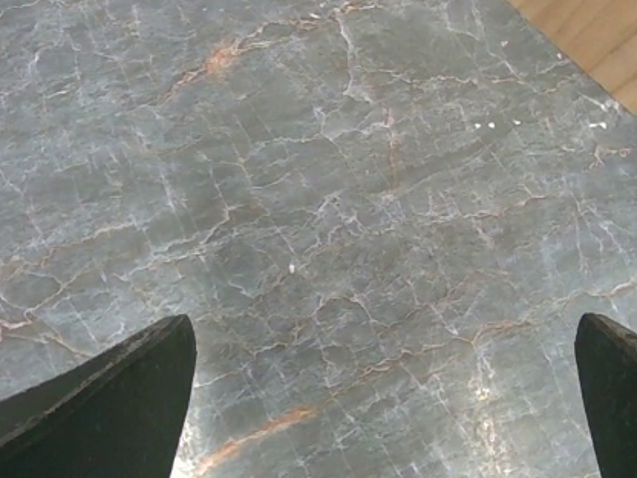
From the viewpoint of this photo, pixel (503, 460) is 29.7 centimetres away.
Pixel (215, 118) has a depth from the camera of 31.6 centimetres.
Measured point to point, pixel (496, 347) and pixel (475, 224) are 6.0 centimetres apart.
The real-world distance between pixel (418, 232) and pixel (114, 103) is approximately 15.1 centimetres.
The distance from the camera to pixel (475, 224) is 31.6 centimetres.
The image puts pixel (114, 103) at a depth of 31.3 centimetres.
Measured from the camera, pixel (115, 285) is 30.0 centimetres away.
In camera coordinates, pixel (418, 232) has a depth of 31.3 centimetres.
